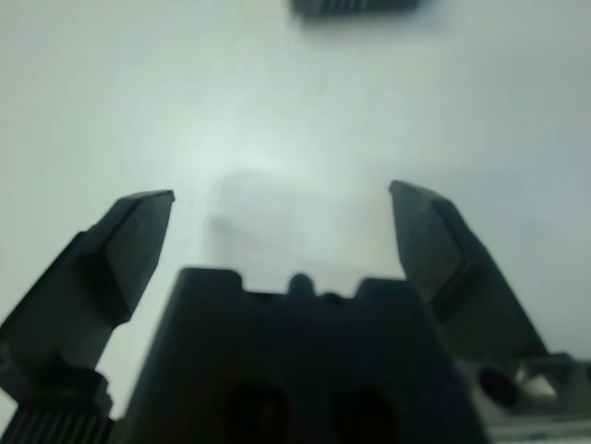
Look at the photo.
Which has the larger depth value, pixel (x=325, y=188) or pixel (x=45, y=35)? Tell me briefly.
Comparing pixel (x=45, y=35) and pixel (x=325, y=188), the more distant object is pixel (x=45, y=35).
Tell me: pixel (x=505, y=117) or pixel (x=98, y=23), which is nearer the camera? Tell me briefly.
Of pixel (x=505, y=117) and pixel (x=98, y=23), the lower depth value goes to pixel (x=505, y=117).
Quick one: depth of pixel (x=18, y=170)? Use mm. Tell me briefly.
Pixel (x=18, y=170) is at a depth of 327 mm.
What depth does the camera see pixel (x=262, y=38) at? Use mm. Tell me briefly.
Pixel (x=262, y=38) appears at a camera distance of 272 mm.
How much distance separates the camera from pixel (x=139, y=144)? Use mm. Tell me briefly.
Pixel (x=139, y=144) sits 296 mm from the camera.
